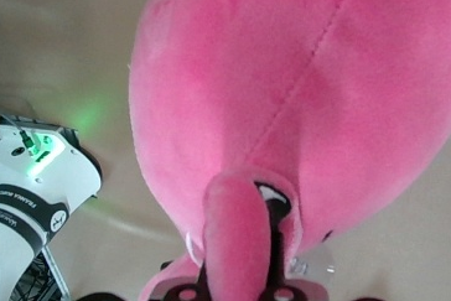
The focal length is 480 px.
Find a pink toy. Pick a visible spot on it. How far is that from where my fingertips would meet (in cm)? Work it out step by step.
Where the fingertips would meet: pixel (247, 280), depth ~ 16.4 cm
Pink toy: pixel (307, 50), depth ~ 16.3 cm
Ahead = object depth - fingertip depth = 16.3 - 16.4 = -0.1 cm
Right of the fingertips ~ 2.1 cm
Down from the fingertips ~ -7.9 cm
Distance = sqrt(ahead**2 + right**2 + down**2) = sqrt((-0.1)**2 + 2.1**2 + (-7.9)**2) = 8.2 cm
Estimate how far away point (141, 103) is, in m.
0.179
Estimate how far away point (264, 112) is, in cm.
15.6
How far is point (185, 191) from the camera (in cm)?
15.9
